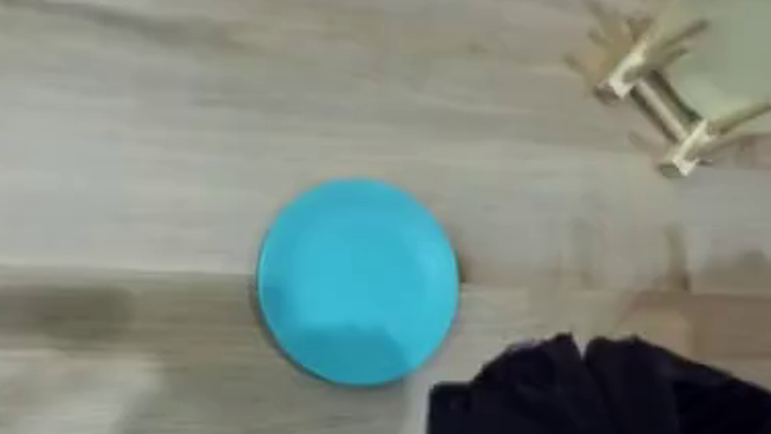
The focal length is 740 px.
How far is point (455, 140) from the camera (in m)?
0.45
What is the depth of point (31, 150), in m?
0.37
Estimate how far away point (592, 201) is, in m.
0.48
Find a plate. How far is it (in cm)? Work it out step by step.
Pixel: (356, 258)
Edges: (356, 181), (356, 385)
Apparent size = 385 - 181 = 204 px
Real size ≈ 11.4 cm
Distance = focal length × real size / apparent size = 740 × 11.4 / 204 = 41.4 cm
